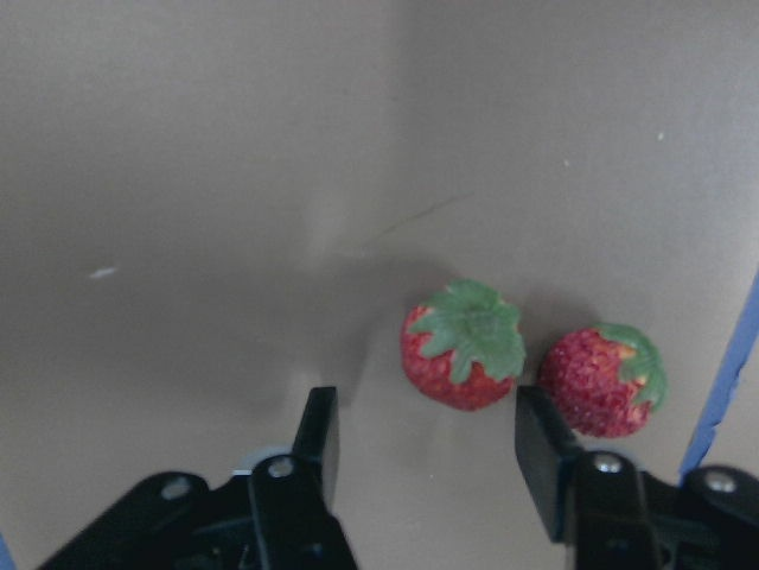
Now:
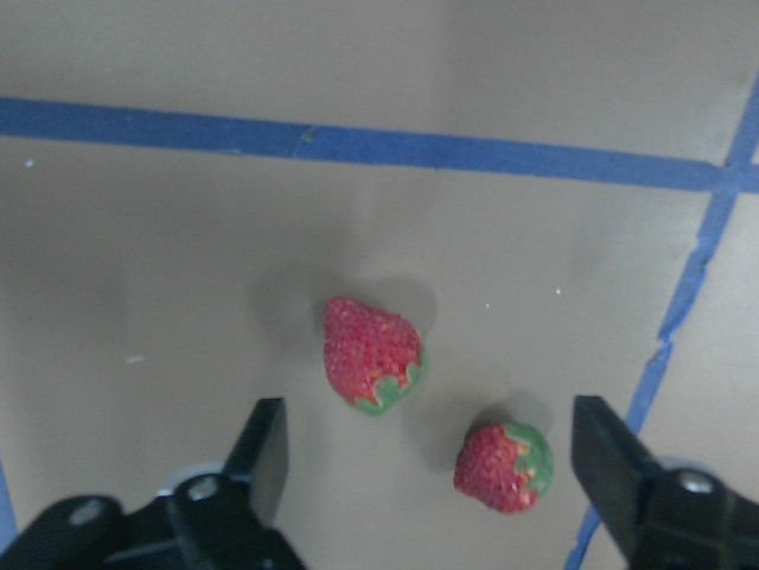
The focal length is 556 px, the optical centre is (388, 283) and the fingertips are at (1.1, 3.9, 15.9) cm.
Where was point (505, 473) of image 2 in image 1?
[607, 383]
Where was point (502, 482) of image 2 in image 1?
[603, 395]
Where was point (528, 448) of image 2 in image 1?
[633, 350]
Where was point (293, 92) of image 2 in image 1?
out of view
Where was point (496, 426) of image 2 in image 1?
[585, 330]
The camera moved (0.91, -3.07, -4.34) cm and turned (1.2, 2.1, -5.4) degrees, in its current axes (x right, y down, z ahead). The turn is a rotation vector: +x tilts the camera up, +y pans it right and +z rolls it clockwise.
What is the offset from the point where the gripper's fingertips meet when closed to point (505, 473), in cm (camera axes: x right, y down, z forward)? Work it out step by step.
Same point in image 1: (607, 383)
Lens distortion: small
With the camera's turn undone = (607, 383) rotated by (-1.2, -2.1, 5.4) degrees = (574, 413)
Shift in x = 574 - 505 = 69 px
Pixels from centre = 574 - 388 = 186 px
Depth = (focal length * move right - pixels from centre * move ahead) / shift = (556 * 0.91 - 186 * (-4.34)) / 69 = (505.96 - (-807.24)) / 69 = 1313.2 / 69 = 19.0 cm
Right of the camera = (x - centre x) * depth / focal length = (505 - 388) * 19.0 / 556 = 4.0 cm
Down from the camera = (y - centre y) * depth / focal length = (473 - 283) * 19.0 / 556 = 6.5 cm
From the fingertips = (right, down, depth) - fingertips = (4.0, 6.5, 19.0) - (1.1, 3.9, 15.9) = (2.9, 2.6, 3.1) cm
Between the fingers? no
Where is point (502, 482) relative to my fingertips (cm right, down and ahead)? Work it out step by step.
Same point in image 1: (603, 395)
Lens distortion: small
With the camera's turn undone = (603, 395) rotated by (-1.2, -2.1, 5.4) degrees = (569, 424)
Shift in x = 569 - 502 = 67 px
Pixels from centre = 569 - 388 = 181 px
Depth = (focal length * move right - pixels from centre * move ahead) / shift = (556 * 0.91 - 181 * (-4.34)) / 67 = (505.96 - (-785.54)) / 67 = 1291.5 / 67 = 19.3 cm
Right of the camera = (x - centre x) * depth / focal length = (502 - 388) * 19.3 / 556 = 4.0 cm
Down from the camera = (y - centre y) * depth / focal length = (482 - 283) * 19.3 / 556 = 6.9 cm
From the fingertips = (right, down, depth) - fingertips = (4.0, 6.9, 19.3) - (1.1, 3.9, 15.9) = (2.9, 3.0, 3.4) cm
Between the fingers? no
